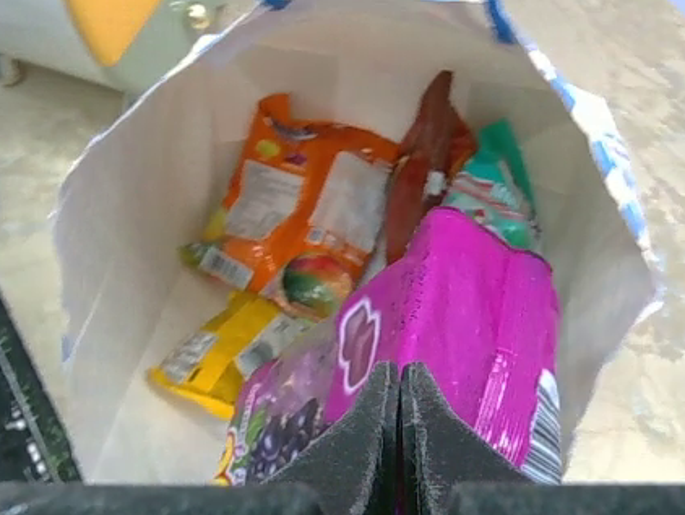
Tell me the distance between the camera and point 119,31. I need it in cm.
47.8 cm.
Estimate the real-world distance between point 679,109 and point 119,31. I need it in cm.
49.9 cm.
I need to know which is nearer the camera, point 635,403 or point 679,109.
Point 635,403.
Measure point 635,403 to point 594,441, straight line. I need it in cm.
4.5 cm.
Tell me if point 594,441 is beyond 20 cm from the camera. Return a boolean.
True
